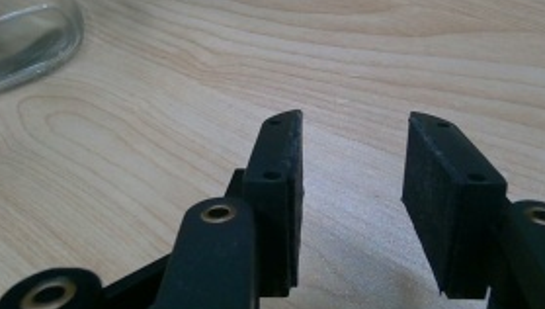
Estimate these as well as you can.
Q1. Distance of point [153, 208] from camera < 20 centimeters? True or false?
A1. true

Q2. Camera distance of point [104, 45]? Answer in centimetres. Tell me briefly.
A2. Maybe 23.0 centimeters.

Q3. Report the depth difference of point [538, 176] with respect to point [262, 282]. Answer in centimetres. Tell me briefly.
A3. By about 5.3 centimeters.

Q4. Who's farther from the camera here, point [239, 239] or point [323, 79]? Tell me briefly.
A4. The farther one is point [323, 79].

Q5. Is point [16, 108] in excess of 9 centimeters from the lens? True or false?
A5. true

